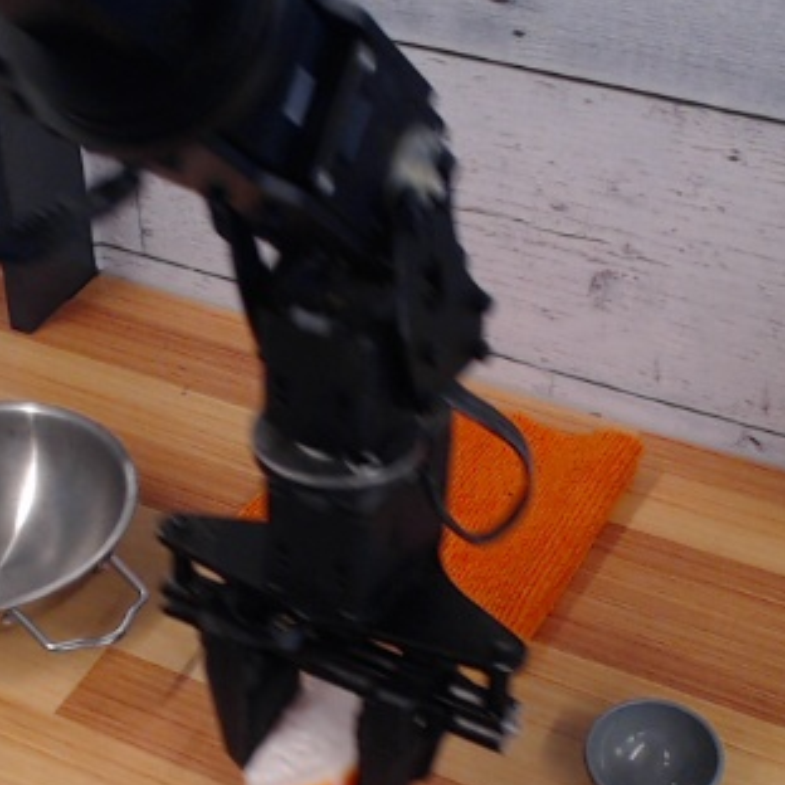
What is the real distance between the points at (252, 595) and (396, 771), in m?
0.058
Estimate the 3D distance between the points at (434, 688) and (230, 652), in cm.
5.5
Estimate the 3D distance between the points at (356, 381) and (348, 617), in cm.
6.5
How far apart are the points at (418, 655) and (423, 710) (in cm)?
1.4
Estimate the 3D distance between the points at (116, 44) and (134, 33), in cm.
0.4
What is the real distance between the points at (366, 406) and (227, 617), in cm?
8.4
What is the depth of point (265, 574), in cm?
37.3
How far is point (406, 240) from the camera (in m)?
0.297
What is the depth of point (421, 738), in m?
0.376
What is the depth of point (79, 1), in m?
0.204
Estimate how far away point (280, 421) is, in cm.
34.2
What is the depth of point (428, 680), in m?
0.370
